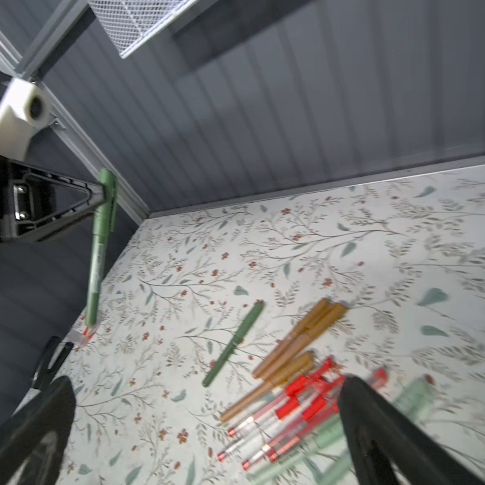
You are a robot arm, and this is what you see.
In the left-right direction, how far is the dark green pen at column 257, row 308 from the fingers in cm? 6.7cm to the right.
Along the gripper's forward direction, how far do the fingertips have left to the dark green pen at column 257, row 308 in cm? Around 26.7cm.
